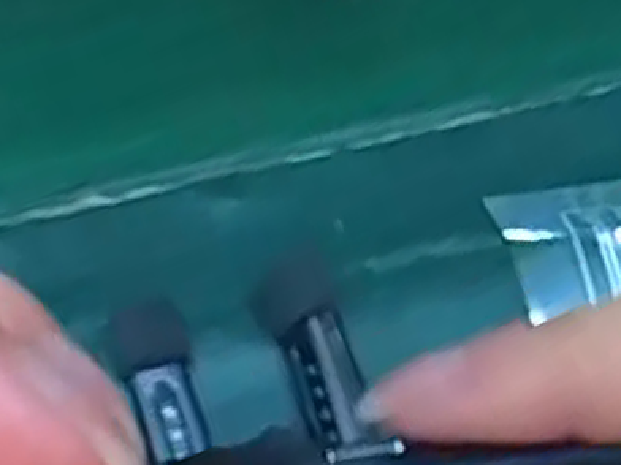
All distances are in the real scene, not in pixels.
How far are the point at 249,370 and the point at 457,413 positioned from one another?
0.221 metres

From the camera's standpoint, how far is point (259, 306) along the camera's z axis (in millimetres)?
344

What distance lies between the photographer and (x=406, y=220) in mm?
359

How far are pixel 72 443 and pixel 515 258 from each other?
273 mm

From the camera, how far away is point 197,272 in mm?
349

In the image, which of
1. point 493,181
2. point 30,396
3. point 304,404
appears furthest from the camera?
point 493,181

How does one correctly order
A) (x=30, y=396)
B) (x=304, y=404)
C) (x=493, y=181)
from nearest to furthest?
(x=30, y=396) → (x=304, y=404) → (x=493, y=181)

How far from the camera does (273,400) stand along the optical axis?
33.1 cm

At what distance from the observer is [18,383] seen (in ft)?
0.265

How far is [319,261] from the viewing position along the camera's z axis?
13.73 inches

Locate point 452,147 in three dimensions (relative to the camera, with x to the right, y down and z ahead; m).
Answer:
(0.044, -0.026, 0.382)

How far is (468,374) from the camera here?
0.389 feet

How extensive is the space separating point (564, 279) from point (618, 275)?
0.048ft

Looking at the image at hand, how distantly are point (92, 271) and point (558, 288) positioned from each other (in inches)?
5.12

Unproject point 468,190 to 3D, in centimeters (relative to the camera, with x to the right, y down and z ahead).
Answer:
(4.6, -1.2, 36.4)

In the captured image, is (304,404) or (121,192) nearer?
(304,404)

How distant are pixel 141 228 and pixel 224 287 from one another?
0.101ft

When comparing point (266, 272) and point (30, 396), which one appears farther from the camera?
point (266, 272)

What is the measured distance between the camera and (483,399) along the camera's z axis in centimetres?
11.7

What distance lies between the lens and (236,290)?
34.6 cm

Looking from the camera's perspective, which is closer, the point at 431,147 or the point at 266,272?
the point at 266,272

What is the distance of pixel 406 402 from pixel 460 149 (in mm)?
266

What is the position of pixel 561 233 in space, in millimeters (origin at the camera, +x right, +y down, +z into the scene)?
(70, 0, 346)
